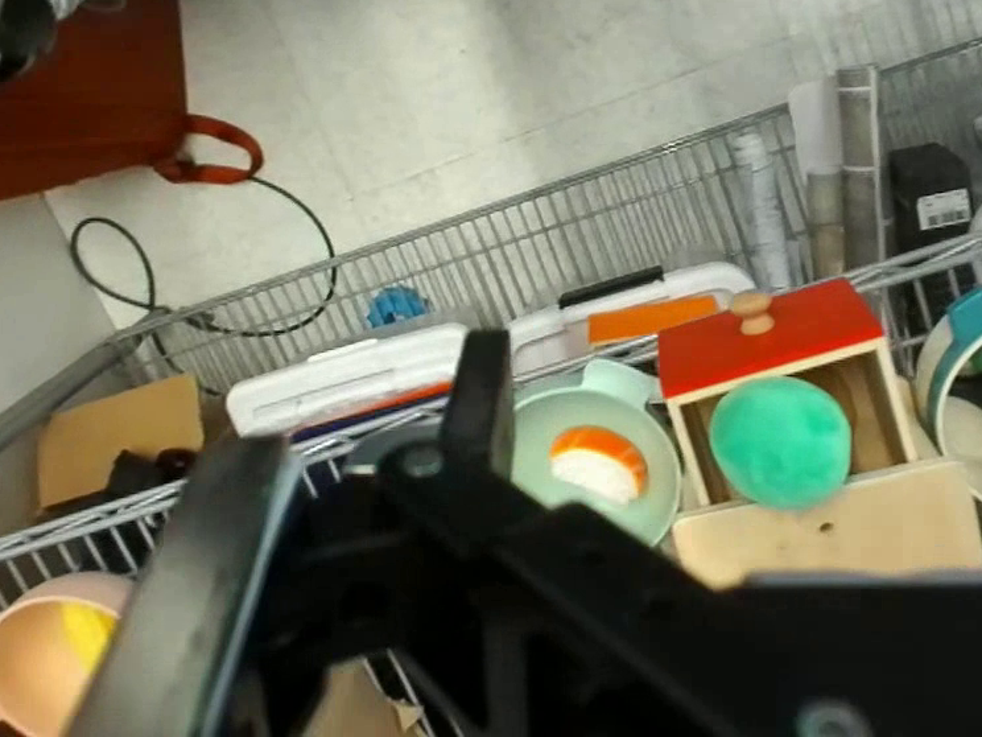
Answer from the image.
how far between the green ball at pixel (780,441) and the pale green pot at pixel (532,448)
Roughly 17.9 cm
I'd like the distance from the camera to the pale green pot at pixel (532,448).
Roughly 56.9 cm
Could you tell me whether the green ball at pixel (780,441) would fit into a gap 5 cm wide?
No
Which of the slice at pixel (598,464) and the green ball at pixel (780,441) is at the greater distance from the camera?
The slice
